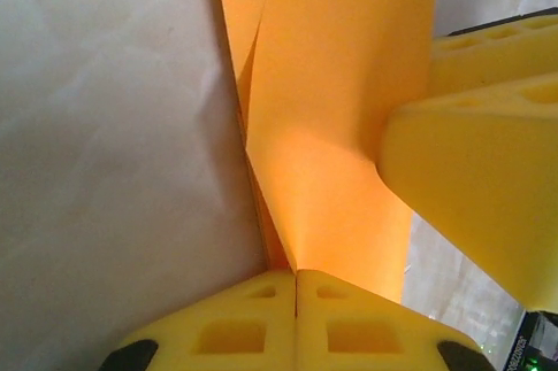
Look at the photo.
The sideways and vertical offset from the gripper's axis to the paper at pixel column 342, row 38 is 0.9 centimetres to the right and 4.9 centimetres up.
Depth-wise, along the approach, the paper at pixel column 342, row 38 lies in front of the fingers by 1.7 centimetres.
